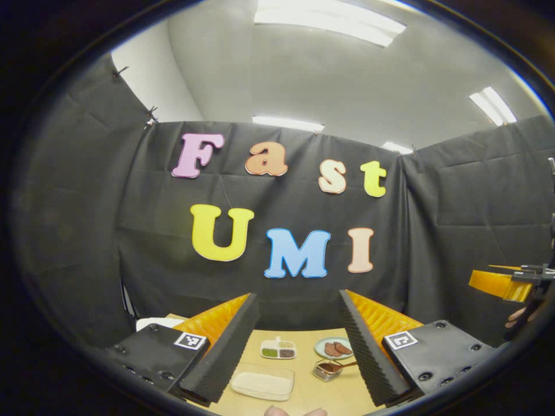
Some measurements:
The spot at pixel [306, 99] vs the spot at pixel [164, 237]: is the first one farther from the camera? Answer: Yes.
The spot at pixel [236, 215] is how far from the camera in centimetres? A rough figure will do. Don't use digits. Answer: One hundred one centimetres.
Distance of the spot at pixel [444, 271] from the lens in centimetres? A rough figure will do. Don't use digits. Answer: Sixty-four centimetres.
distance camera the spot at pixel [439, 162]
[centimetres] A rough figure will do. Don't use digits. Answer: Seventy-two centimetres.
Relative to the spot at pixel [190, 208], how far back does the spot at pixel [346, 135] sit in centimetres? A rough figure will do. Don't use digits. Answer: One hundred eighty-five centimetres.
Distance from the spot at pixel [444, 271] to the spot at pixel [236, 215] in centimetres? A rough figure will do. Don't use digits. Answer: One hundred twenty-four centimetres.
